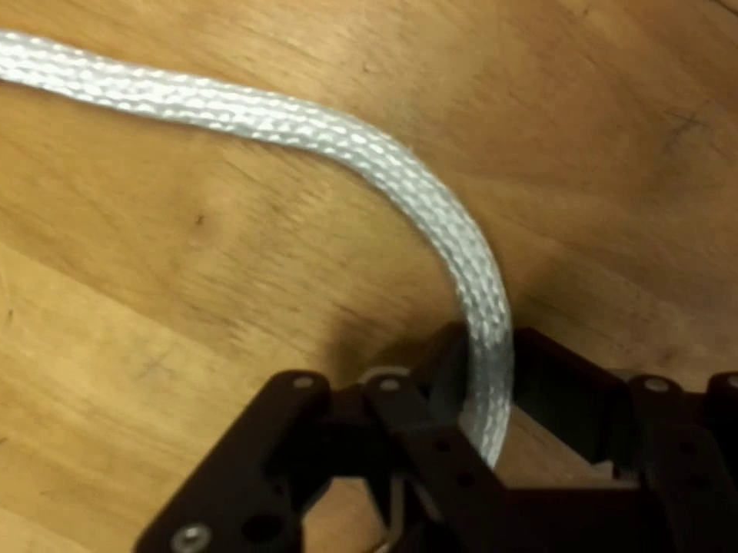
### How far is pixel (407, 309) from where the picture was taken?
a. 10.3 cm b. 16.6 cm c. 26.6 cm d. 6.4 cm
b

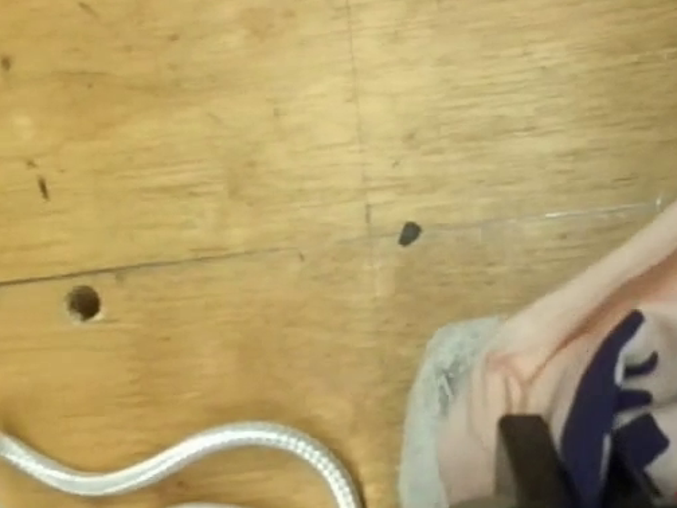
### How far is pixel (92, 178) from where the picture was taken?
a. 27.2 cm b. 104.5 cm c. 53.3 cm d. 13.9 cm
a

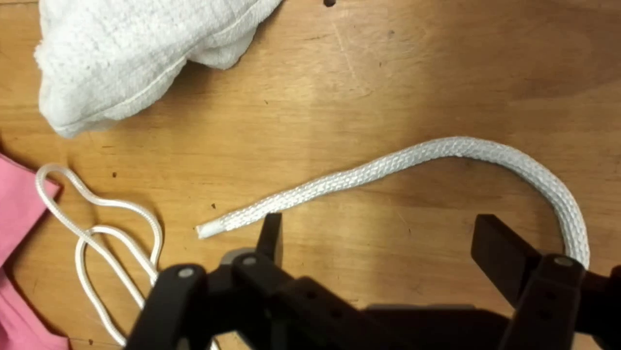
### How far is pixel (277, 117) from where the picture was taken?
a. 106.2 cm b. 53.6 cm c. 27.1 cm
c

